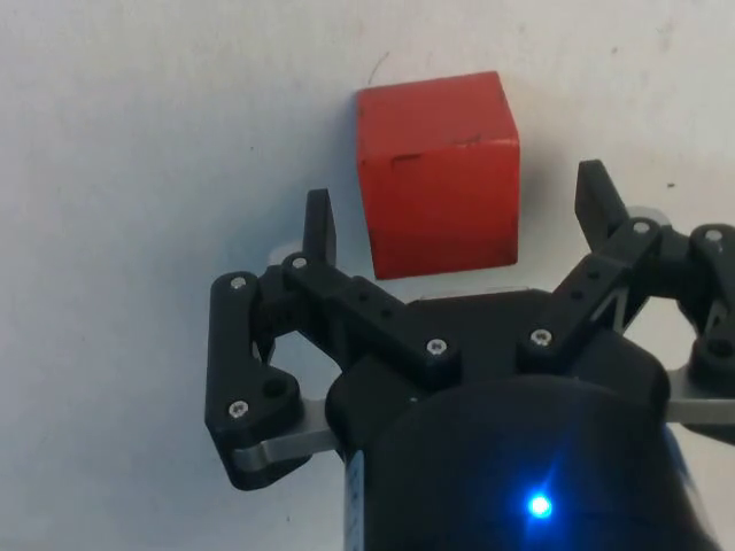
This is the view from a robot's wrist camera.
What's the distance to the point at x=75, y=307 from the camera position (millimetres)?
318
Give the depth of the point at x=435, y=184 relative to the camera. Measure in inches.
8.5
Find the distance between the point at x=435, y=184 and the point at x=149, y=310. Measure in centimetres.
16.5
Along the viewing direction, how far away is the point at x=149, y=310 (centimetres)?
32.0
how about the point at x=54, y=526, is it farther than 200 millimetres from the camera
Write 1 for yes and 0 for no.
1
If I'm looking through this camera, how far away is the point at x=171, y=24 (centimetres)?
23.7
